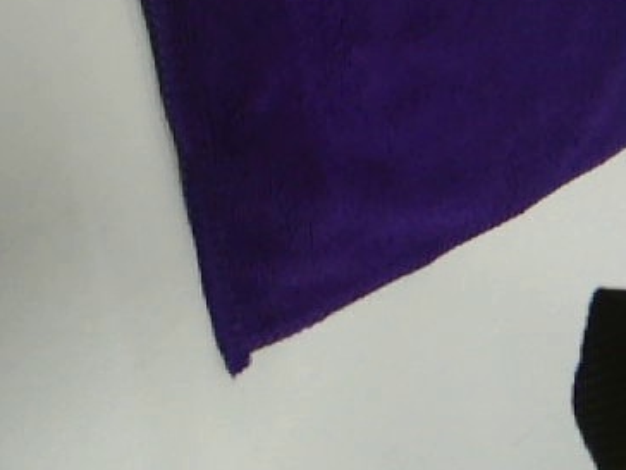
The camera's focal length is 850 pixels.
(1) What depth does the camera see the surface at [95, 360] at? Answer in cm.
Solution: I'd say 17.0 centimeters.
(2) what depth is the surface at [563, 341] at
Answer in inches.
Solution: It's about 10.8 inches away.
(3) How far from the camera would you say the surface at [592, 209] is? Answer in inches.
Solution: The camera is 10.9 inches from the surface at [592, 209].
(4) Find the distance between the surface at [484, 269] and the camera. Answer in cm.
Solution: Around 24.4 centimeters.
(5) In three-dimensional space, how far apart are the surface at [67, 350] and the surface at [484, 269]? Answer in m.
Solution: That's roughly 0.124 meters.
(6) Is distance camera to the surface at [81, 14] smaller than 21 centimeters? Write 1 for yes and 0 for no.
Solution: 1
